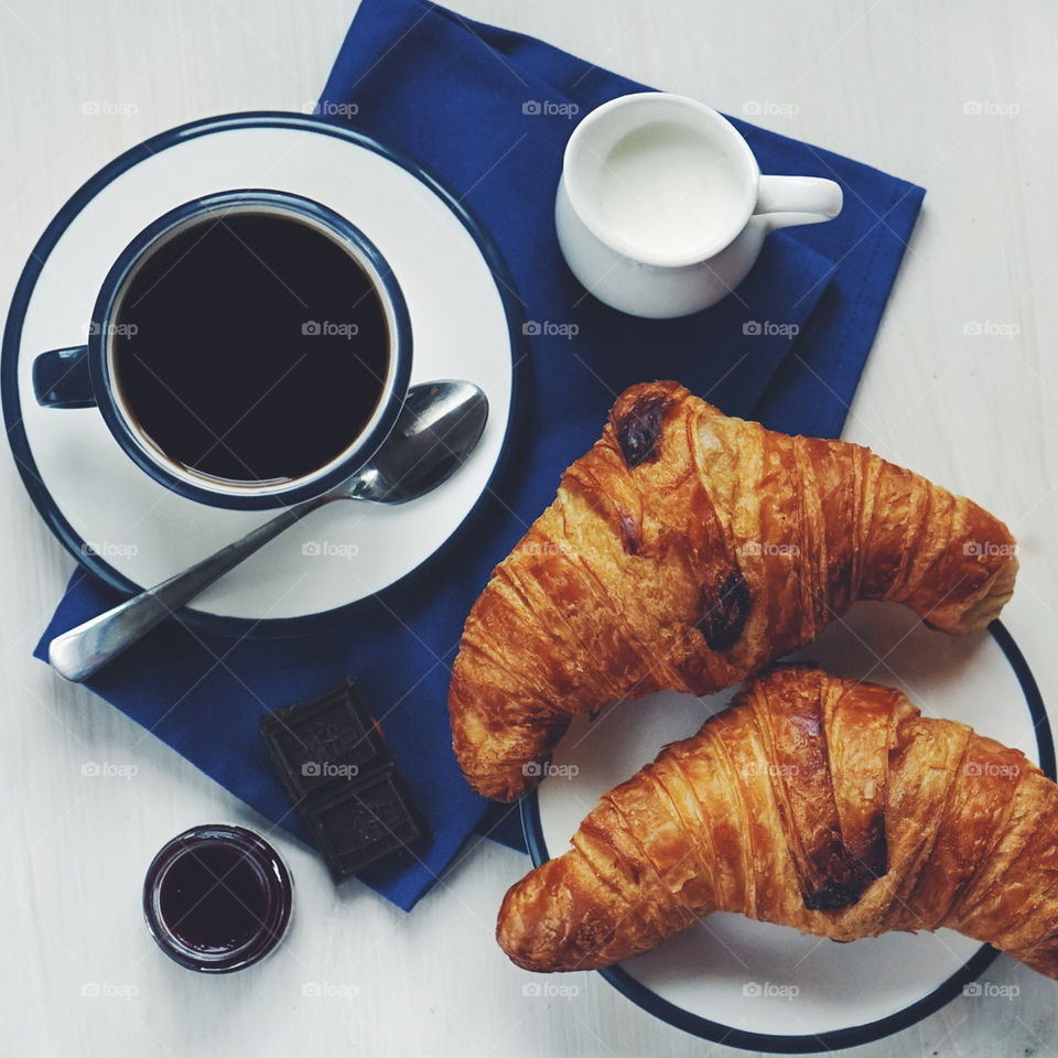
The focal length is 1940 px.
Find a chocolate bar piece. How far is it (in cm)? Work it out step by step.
Location: (343, 779)
Opposite edges: (301, 702), (382, 854)
Size in the image = √((382 − 301)² + (854 − 702)²) = 172 px
Actual size ≈ 4.8 cm
Depth = focal length × actual size / size in the image = 1940 × 4.8 / 172 = 54.1 cm
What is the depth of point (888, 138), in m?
0.57
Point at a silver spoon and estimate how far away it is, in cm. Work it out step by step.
Location: (381, 481)
Opposite edges: (54, 666), (487, 401)
Size in the image = √((487 − 54)² + (666 − 401)²) = 508 px
Actual size ≈ 13.6 cm
Depth = focal length × actual size / size in the image = 1940 × 13.6 / 508 = 51.9 cm
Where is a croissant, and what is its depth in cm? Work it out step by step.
Location: (700, 572)
Opposite edges: (457, 656), (960, 497)
Size in the image = √((960 − 457)² + (656 − 497)²) = 528 px
Actual size ≈ 13.5 cm
Depth = focal length × actual size / size in the image = 1940 × 13.5 / 528 = 49.6 cm
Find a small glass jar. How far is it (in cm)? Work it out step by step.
Location: (217, 898)
Opposite edges: (148, 928), (285, 867)
Size in the image = √((285 − 148)² + (928 − 867)²) = 150 px
Actual size ≈ 4.2 cm
Depth = focal length × actual size / size in the image = 1940 × 4.2 / 150 = 54.3 cm
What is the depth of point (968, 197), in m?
0.57
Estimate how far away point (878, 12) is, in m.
0.57
